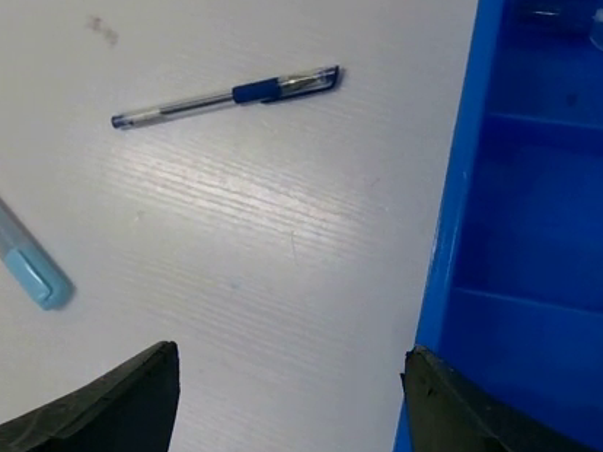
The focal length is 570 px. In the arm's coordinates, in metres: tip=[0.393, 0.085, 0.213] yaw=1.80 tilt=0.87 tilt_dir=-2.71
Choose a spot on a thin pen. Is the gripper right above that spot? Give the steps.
Thin pen: at (226, 96)
Going straight down, the gripper lands at: (379, 307)
Offset right in the picture ≈ -0.093 m
Offset up in the picture ≈ 0.128 m
Picture right, in the arm's axes = (cos(yaw), sin(yaw)) = (cos(1.80), sin(1.80)) = (-0.227, 0.974)
Picture up, in the arm's axes = (-sin(yaw), cos(yaw)) = (-0.974, -0.227)
Move = offset right × picture right + offset up × picture up = -0.093 × (-0.227, 0.974) + 0.128 × (-0.974, -0.227) = (-0.104, -0.120) m
Target = tip + move = (0.393, 0.085) + (-0.104, -0.120) = (0.289, -0.035) m
Length of the move = √((-0.104)² + (-0.120)²) = 0.159 m
Lined up (within 0.02 m)? 0.159 ≥ 0.02, so no
